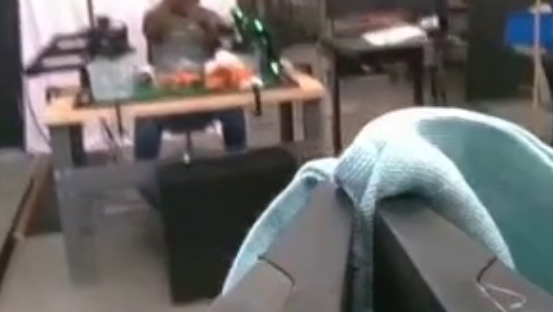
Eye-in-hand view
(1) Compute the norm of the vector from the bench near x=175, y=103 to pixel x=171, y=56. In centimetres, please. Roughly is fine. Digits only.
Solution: 33
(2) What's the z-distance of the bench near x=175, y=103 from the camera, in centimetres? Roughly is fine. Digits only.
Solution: 284
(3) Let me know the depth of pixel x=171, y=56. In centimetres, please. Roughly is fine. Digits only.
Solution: 305
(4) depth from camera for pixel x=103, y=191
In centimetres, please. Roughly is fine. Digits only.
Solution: 330
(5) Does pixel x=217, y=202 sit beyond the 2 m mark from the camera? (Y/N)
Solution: Y
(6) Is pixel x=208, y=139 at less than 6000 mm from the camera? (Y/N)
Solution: Y
